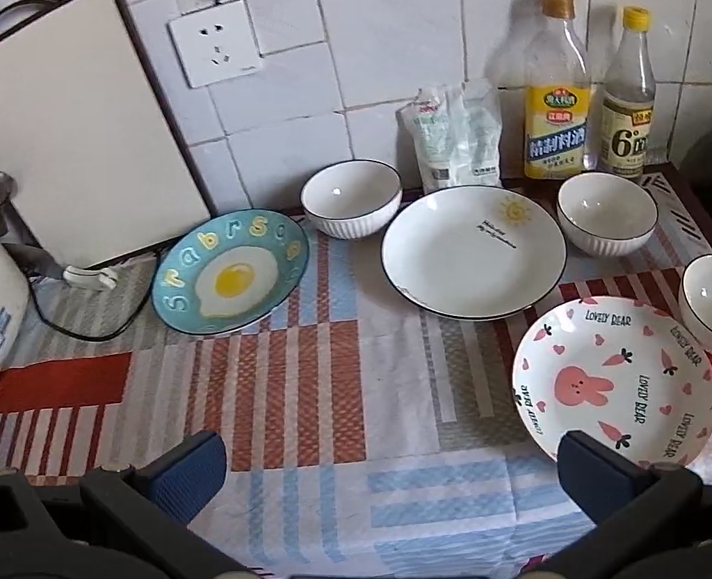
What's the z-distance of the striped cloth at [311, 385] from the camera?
From the viewpoint of this photo, the striped cloth at [311, 385] is 0.509 meters away.
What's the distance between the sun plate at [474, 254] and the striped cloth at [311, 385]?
In the real scene, the sun plate at [474, 254] and the striped cloth at [311, 385] are separated by 0.237 meters, point to point.
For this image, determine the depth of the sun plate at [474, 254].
The sun plate at [474, 254] sits 0.582 meters from the camera.
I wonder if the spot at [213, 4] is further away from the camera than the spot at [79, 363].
No
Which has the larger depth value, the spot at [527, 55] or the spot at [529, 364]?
Between the spot at [527, 55] and the spot at [529, 364], the greater distance from the camera belongs to the spot at [527, 55].
